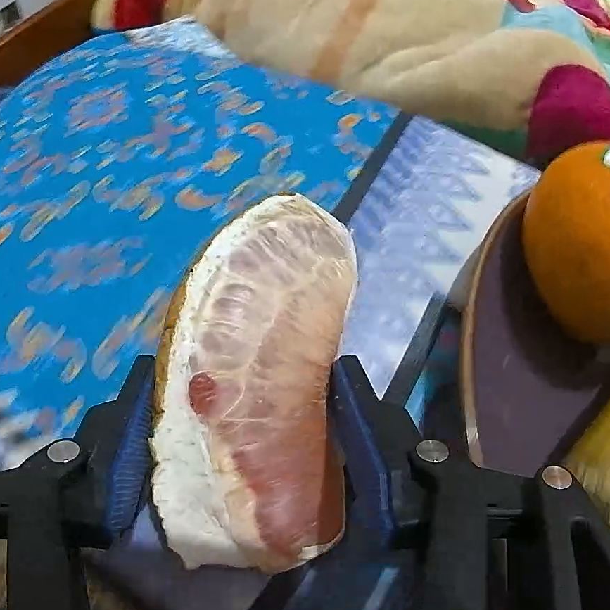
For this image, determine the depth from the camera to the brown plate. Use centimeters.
11.1 cm
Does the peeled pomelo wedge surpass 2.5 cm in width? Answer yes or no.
yes
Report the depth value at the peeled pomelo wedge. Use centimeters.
11.1 cm
